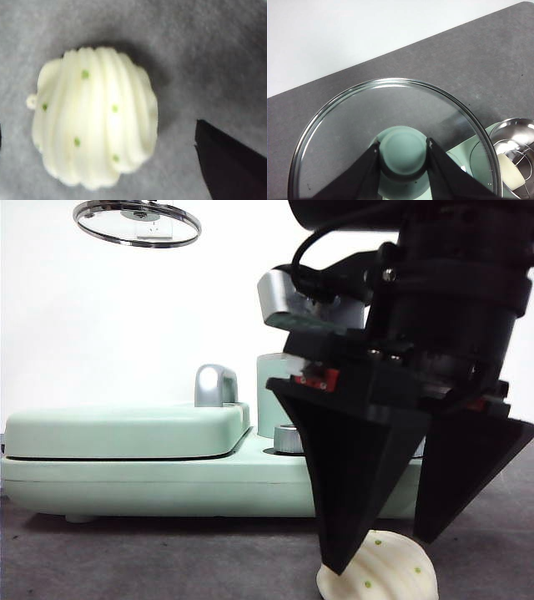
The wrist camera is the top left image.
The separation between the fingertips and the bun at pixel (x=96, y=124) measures 0.5 cm.
